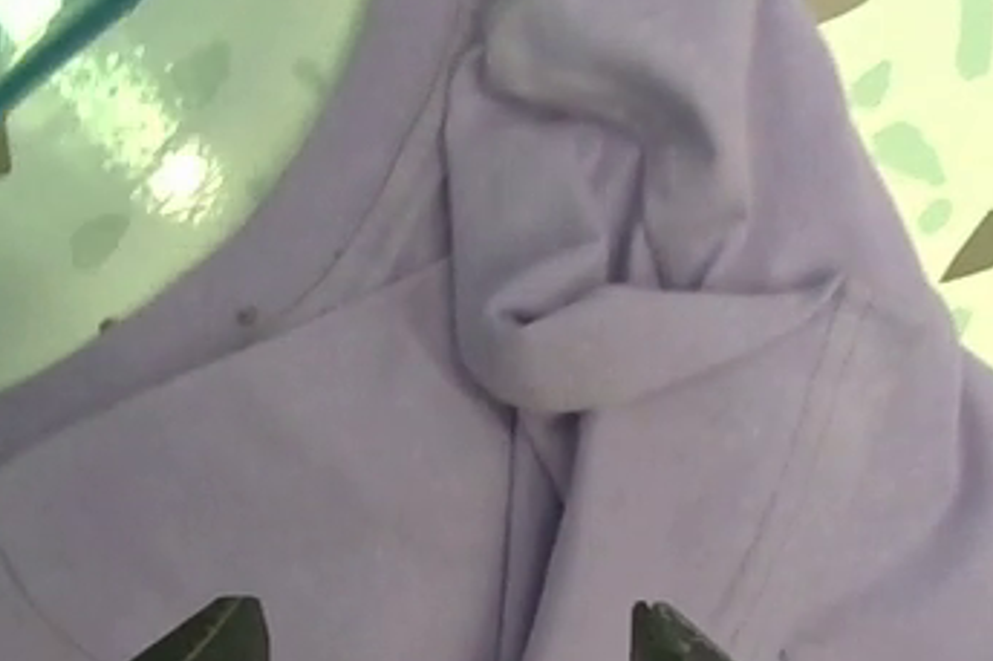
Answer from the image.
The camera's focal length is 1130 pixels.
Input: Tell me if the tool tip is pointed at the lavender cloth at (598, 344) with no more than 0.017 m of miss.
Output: no
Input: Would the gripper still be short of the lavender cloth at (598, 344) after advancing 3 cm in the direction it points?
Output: yes
